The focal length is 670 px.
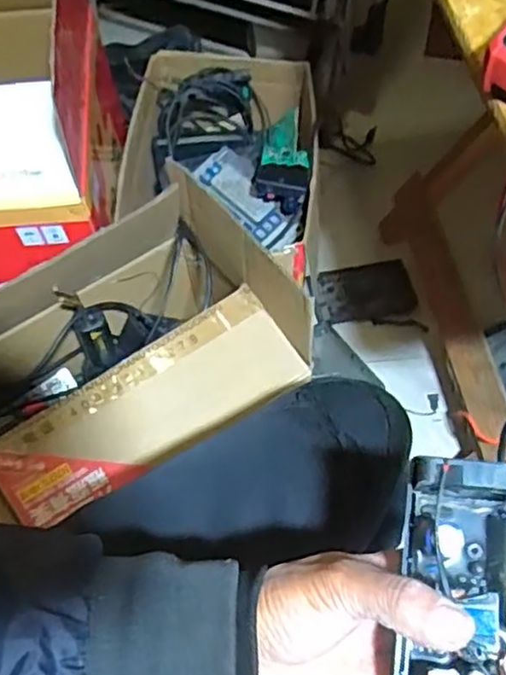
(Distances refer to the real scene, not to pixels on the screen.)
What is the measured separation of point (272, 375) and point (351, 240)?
0.58 meters

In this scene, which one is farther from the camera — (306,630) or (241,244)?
(241,244)

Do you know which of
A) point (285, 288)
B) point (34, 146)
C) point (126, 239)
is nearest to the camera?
point (285, 288)

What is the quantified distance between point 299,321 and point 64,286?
24.8 cm

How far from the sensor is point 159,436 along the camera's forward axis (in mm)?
652

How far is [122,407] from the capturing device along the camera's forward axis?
2.162ft

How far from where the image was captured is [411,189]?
1074 mm

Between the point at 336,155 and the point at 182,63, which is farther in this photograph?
the point at 336,155

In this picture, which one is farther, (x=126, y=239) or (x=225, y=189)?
(x=225, y=189)

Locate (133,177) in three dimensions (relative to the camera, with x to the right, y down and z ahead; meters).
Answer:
(-0.168, -0.226, 1.018)

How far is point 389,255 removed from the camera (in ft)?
3.72

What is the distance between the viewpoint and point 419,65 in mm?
1356

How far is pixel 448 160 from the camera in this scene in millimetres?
1022

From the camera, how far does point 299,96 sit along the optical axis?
1.10 metres

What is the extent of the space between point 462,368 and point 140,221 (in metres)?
0.47

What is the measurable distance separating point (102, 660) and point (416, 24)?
135.2cm

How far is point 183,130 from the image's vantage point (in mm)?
1083

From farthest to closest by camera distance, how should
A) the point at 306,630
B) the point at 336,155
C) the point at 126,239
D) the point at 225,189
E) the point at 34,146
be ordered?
1. the point at 336,155
2. the point at 225,189
3. the point at 34,146
4. the point at 126,239
5. the point at 306,630

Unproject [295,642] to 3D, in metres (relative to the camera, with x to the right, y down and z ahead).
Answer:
(0.020, 0.141, 0.297)

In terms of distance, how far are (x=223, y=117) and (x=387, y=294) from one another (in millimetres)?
374

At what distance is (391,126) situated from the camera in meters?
1.34

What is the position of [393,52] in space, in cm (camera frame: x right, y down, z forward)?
(27.8, -54.7, 136.7)

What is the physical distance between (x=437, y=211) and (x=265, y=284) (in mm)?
530
